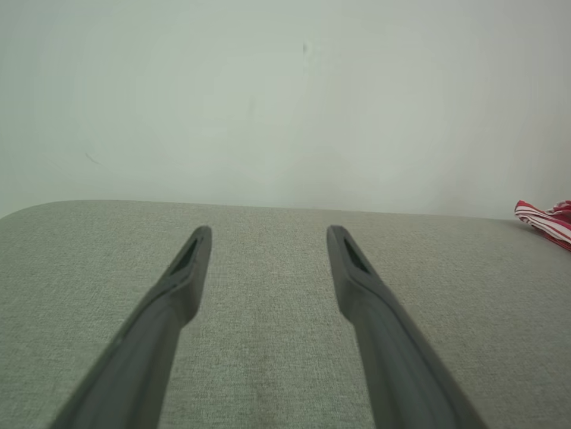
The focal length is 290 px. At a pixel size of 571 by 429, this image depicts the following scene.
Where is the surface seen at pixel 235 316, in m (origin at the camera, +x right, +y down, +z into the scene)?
(-0.038, 0.078, 0.221)

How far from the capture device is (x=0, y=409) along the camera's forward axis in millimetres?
143

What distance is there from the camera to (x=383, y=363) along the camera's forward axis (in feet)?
0.206

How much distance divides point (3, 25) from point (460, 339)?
712mm

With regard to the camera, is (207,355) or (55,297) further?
(55,297)

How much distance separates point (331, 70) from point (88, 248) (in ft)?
1.462

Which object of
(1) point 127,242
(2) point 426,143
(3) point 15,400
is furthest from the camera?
(2) point 426,143

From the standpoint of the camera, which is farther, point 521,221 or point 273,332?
point 521,221

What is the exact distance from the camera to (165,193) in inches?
20.96

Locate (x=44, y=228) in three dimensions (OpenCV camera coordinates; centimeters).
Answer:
(-27.5, 1.7, 30.5)

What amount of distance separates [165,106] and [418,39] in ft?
1.453

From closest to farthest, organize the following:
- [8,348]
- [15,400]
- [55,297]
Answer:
[15,400], [8,348], [55,297]

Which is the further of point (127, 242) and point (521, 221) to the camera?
point (521, 221)

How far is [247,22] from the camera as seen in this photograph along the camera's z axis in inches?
17.38

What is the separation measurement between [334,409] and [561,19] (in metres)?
0.737

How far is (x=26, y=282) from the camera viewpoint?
0.227m

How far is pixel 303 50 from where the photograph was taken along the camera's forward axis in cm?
47.0

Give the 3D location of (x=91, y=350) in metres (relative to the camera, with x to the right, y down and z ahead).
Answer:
(-0.128, 0.090, 0.181)

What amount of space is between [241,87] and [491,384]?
48.0 centimetres

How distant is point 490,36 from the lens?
50.2cm

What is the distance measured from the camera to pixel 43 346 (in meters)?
0.178

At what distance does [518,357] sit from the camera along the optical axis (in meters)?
0.222

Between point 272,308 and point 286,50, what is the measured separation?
415 mm
